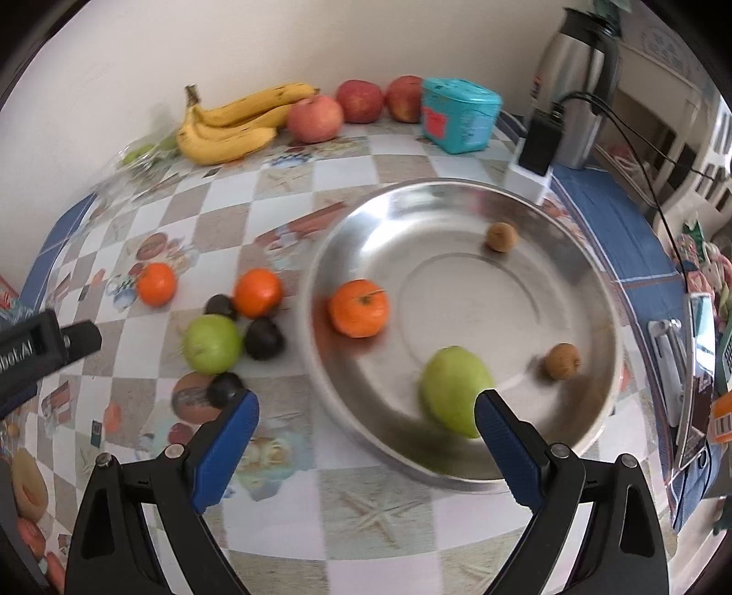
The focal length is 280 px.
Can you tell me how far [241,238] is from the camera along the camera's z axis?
0.780 feet

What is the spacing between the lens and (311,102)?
27.7 centimetres

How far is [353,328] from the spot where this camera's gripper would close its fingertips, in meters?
0.049

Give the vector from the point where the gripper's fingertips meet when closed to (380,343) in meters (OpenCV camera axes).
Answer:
(0.010, -0.018, 0.054)

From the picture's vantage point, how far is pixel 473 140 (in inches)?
10.82

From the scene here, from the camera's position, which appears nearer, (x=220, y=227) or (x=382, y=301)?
(x=382, y=301)

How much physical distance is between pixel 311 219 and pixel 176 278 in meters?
0.142

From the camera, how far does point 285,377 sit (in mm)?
177

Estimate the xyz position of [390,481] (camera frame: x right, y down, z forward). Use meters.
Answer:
(0.015, 0.098, 0.143)

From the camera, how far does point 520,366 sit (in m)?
0.172

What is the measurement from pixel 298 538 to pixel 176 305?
0.208 m

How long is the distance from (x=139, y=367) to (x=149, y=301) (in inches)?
2.28

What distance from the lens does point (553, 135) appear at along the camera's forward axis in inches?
7.22

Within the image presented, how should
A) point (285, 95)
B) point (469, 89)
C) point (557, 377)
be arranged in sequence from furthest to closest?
point (285, 95)
point (469, 89)
point (557, 377)

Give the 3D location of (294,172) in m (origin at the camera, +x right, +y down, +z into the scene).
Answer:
(-0.079, -0.161, 0.281)

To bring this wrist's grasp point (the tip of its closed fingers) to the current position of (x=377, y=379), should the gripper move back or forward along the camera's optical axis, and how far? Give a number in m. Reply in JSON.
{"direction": "forward", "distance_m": 0.043}

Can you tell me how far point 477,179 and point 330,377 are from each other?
0.868 ft

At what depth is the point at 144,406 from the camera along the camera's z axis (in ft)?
0.542

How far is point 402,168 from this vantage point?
0.275 meters

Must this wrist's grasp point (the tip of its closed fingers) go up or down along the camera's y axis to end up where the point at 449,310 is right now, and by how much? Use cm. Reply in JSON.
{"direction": "up", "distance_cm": 4.0}

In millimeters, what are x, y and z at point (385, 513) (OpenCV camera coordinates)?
(12, 115, 134)

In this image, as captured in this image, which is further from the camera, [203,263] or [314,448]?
[203,263]

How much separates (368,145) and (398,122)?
97 millimetres

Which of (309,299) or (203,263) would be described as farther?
(203,263)

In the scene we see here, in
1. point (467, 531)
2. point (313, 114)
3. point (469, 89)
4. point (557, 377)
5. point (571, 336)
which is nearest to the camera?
point (467, 531)

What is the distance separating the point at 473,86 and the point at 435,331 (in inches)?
11.67

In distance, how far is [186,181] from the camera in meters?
0.301
